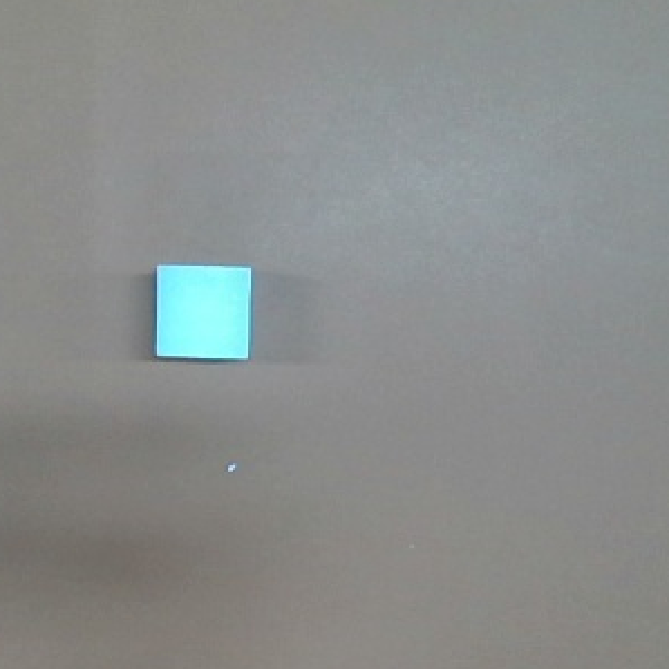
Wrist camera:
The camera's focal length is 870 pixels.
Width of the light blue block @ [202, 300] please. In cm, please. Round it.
6
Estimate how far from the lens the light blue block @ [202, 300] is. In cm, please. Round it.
56
